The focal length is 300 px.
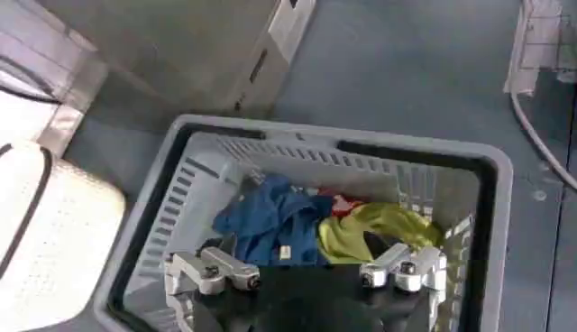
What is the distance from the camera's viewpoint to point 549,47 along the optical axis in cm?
32.6

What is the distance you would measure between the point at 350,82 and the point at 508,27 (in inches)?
7.60

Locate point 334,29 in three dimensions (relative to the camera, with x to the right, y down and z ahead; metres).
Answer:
(0.075, -0.213, 0.462)

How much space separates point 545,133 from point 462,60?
123mm

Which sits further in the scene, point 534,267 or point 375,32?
point 375,32

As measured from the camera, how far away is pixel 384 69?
1.317ft

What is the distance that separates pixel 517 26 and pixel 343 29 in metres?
0.219

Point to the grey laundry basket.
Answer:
(487, 170)

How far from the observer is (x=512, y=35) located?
34.7cm

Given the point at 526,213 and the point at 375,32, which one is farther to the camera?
the point at 375,32

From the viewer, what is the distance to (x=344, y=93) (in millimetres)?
416

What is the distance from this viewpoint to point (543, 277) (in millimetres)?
269

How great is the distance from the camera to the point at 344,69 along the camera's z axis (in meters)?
0.429

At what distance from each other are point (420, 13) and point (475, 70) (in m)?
0.120

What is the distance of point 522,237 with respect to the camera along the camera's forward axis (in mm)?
284

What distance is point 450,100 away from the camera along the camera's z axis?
1.155ft

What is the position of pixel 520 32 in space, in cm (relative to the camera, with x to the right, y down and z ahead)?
(27.2, -15.5, 34.4)
